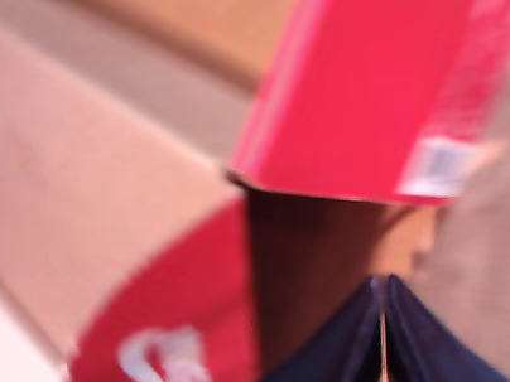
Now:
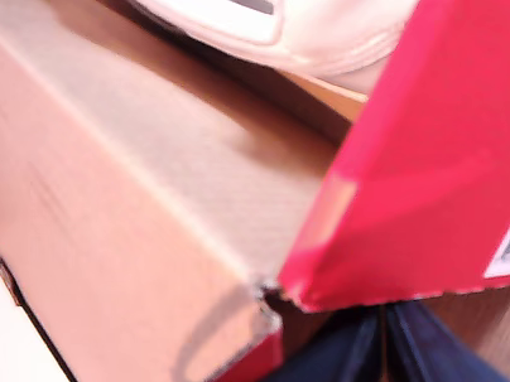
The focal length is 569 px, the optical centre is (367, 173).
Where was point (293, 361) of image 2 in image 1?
on the gripper
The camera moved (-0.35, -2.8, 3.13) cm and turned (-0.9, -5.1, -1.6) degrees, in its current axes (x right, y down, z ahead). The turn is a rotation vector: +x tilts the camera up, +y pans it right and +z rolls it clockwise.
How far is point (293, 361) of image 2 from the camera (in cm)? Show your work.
In image 1: it moves with the camera, so can't triangulate
Depth: about 9.2 cm
